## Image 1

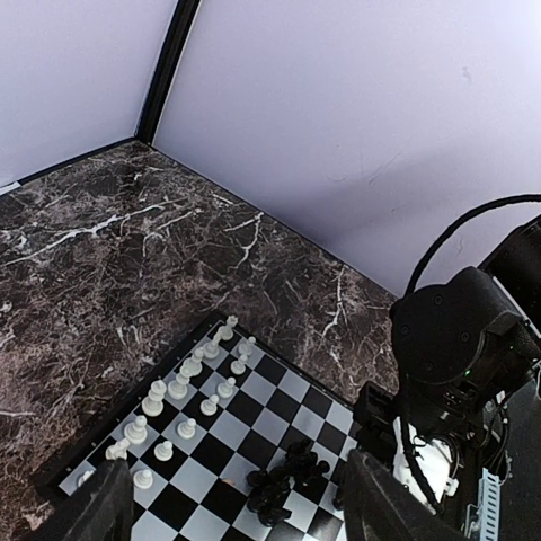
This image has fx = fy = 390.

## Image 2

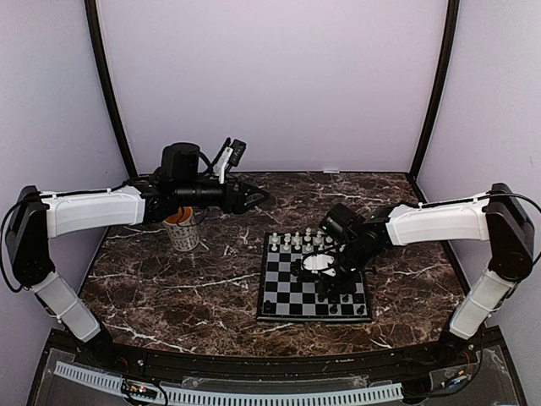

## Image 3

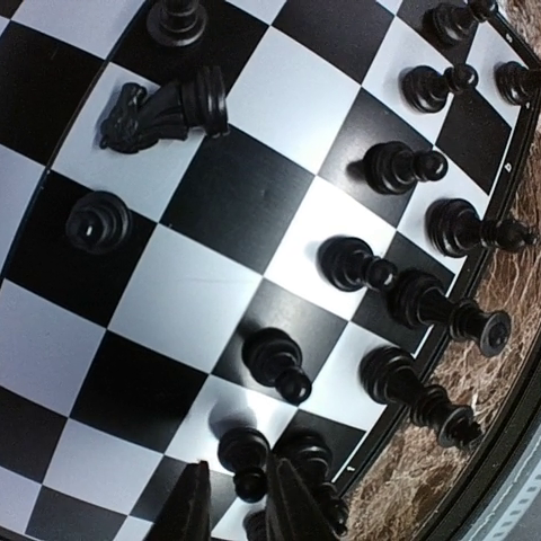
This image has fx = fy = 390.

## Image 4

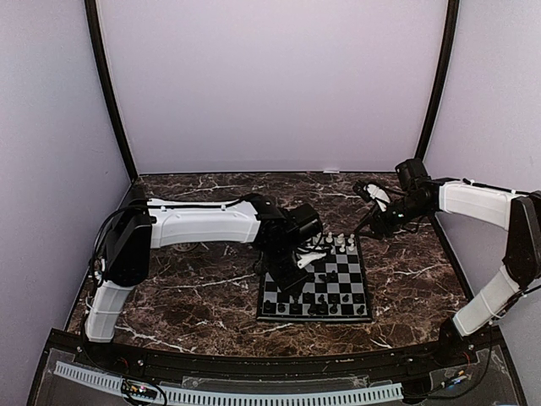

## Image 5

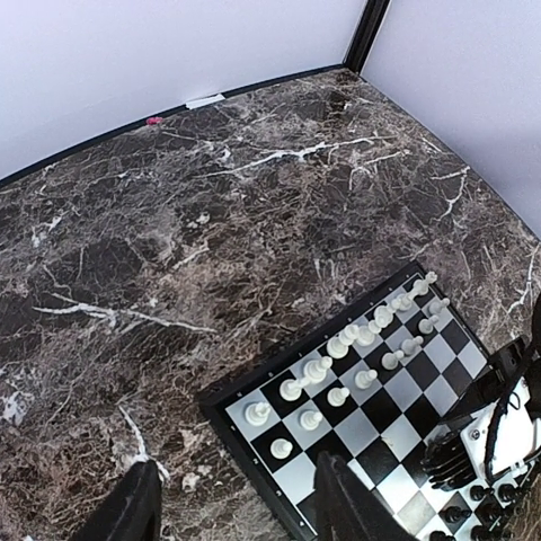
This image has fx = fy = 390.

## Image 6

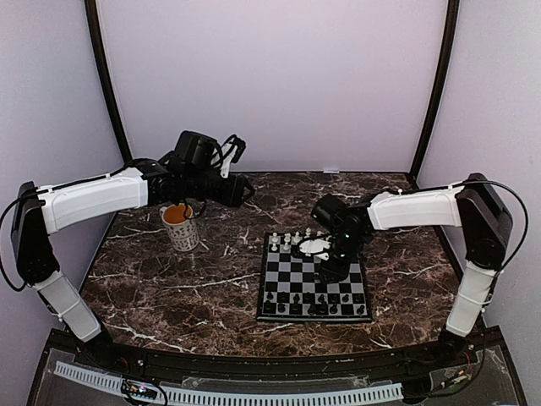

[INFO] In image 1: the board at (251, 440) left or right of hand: right
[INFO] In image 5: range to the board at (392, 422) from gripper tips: 10.3 in
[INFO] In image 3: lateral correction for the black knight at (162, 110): left
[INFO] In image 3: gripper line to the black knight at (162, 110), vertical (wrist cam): 3.4 in up
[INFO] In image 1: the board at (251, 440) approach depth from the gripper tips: 7.3 in
